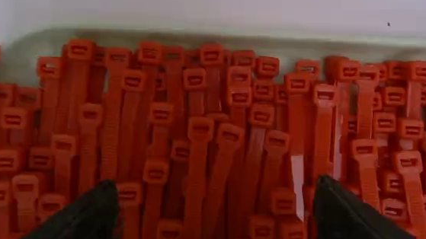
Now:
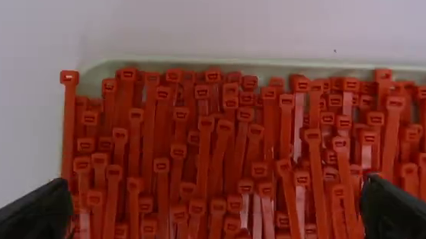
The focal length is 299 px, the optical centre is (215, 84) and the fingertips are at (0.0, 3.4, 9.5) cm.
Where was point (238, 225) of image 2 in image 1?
out of view
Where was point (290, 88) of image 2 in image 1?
[327, 76]
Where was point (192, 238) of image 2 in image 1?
out of view
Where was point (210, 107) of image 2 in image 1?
[207, 102]
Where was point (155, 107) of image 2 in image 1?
[121, 102]
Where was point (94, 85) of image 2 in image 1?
[28, 67]
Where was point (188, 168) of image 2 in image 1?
[171, 198]
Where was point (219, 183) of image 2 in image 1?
[219, 222]
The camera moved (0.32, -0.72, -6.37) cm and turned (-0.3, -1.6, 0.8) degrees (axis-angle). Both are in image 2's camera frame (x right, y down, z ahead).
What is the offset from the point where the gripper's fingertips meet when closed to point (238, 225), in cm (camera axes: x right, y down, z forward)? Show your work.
Same point in image 1: out of view, so can't triangulate
Depth by eye: about 16.8 cm
Right of the camera = (x - centre x) * depth / focal length = (238 - 215) * 16.8 / 299 = 1.3 cm
Down from the camera = (y - centre y) * depth / focal length = (225 - 84) * 16.8 / 299 = 7.9 cm
Offset = (right, down, depth) - fingertips = (1.3, 7.9, 16.8) - (0.0, 3.4, 9.5) = (1.3, 4.5, 7.3) cm
If I closed now, would that point be between the fingertips? no
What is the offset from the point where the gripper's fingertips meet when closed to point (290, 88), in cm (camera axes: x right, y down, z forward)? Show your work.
Same point in image 1: (327, 76)
Lens distortion: small
Without the rotation = (327, 76) rotated by (0.3, 1.6, -0.8) degrees = (337, 73)
Shift in x = 337 - 290 = 47 px
Pixels from centre = 337 - 215 = 122 px
Depth = (focal length * move right - pixels from centre * move ahead) / shift = (299 * 0.32 - 122 * (-6.37)) / 47 = (95.68 - (-777.14)) / 47 = 872.82 / 47 = 18.6 cm
Right of the camera = (x - centre x) * depth / focal length = (290 - 215) * 18.6 / 299 = 4.7 cm
Down from the camera = (y - centre y) * depth / focal length = (88 - 84) * 18.6 / 299 = 0.2 cm
Offset = (right, down, depth) - fingertips = (4.7, 0.2, 18.6) - (0.0, 3.4, 9.5) = (4.7, -3.2, 9.1) cm
If I closed now, would that point be between the fingertips? no
